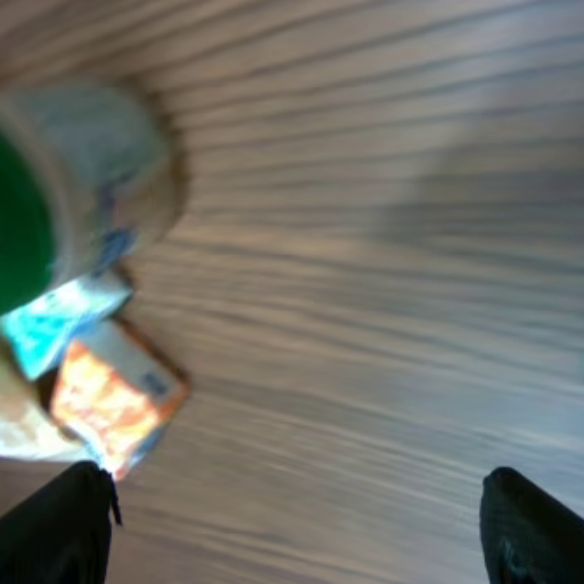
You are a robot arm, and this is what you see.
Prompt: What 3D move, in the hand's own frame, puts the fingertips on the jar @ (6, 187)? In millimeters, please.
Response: Left 83 millimeters / up 32 millimeters / forward 78 millimeters

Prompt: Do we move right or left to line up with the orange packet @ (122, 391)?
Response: Left

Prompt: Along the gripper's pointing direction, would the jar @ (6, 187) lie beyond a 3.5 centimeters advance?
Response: Yes

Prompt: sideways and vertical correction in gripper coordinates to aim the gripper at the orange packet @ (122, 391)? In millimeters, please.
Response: Left 82 millimeters / down 72 millimeters

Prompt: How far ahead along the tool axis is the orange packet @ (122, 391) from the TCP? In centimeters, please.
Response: About 13.3 centimeters

